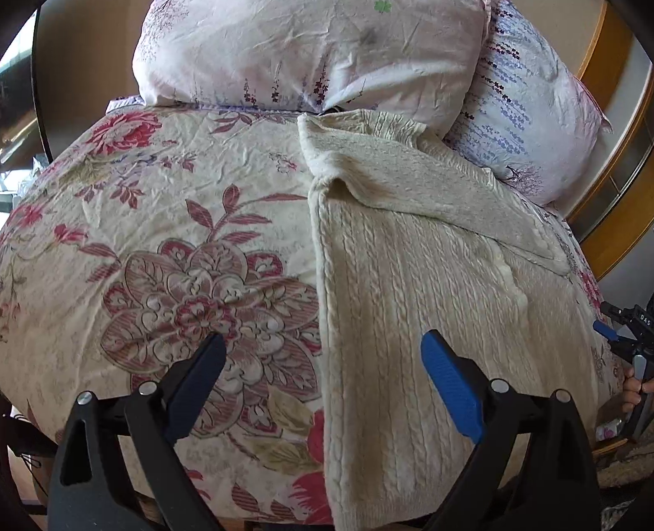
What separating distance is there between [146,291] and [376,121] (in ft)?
1.15

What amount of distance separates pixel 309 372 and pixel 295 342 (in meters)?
0.02

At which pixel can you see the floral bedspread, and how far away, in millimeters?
(180, 252), 161 millimeters

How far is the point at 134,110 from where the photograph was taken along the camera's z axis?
0.26 m

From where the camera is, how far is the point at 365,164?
0.848ft

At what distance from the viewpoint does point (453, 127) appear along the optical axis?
1.241ft

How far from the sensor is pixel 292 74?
268mm

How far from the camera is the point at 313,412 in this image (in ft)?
0.42

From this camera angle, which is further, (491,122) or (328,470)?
(491,122)

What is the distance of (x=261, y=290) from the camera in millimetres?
161

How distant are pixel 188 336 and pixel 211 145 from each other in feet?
0.73

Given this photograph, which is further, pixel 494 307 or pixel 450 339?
pixel 494 307

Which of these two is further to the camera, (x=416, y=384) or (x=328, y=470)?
(x=416, y=384)

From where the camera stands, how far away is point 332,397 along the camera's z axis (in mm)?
122

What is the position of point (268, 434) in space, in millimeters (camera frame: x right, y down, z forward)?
(-31, 91, 113)

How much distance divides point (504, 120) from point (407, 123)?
0.21m

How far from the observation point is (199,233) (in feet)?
0.58

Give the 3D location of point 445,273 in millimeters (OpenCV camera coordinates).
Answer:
(103, 7, 207)

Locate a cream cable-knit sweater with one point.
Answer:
(409, 306)
